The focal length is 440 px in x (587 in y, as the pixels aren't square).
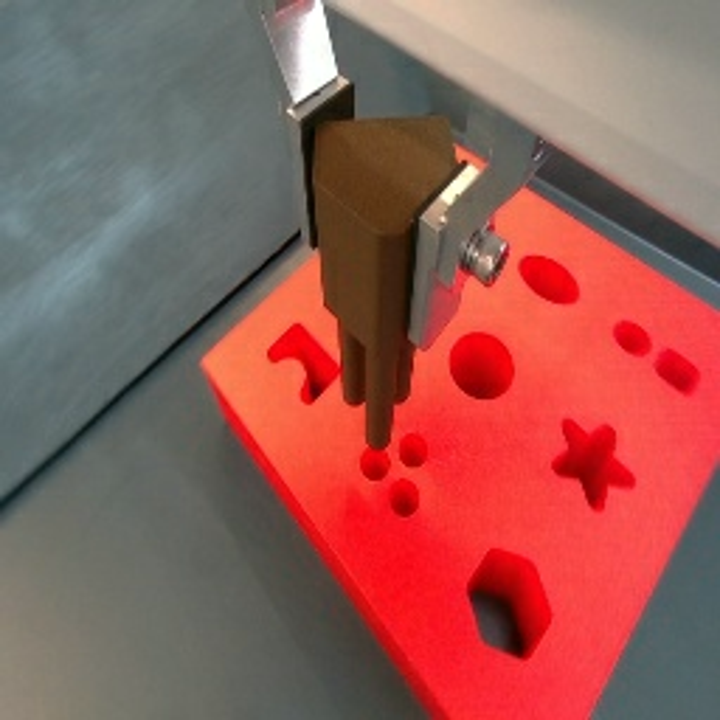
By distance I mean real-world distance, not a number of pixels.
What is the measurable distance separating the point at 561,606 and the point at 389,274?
142mm

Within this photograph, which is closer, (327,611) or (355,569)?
(355,569)

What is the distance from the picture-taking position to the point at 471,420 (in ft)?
0.75

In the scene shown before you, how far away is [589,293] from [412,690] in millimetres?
196

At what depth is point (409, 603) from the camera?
0.628 ft

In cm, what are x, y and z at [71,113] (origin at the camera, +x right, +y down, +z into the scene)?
(-19.6, -12.9, 30.4)

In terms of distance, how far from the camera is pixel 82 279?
11.87 inches

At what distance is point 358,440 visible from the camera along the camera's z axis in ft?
0.75

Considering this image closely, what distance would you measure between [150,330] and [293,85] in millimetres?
237

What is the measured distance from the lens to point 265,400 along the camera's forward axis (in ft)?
0.80

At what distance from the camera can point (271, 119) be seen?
0.36m

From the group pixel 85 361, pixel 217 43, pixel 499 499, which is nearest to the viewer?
pixel 499 499

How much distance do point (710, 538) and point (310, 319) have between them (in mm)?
244

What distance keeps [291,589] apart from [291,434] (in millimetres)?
68

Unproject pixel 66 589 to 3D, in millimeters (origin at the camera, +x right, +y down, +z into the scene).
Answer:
(-167, 101, 254)

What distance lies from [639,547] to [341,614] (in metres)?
0.15

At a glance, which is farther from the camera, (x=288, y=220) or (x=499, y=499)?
(x=288, y=220)

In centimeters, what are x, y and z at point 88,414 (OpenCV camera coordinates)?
(-18.1, 2.8, 29.9)

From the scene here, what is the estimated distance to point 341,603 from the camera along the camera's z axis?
0.24 meters

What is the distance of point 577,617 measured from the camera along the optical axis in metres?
0.18

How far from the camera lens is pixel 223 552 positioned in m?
0.26

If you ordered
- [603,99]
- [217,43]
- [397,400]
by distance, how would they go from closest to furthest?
1. [603,99]
2. [397,400]
3. [217,43]

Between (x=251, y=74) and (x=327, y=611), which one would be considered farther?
(x=251, y=74)
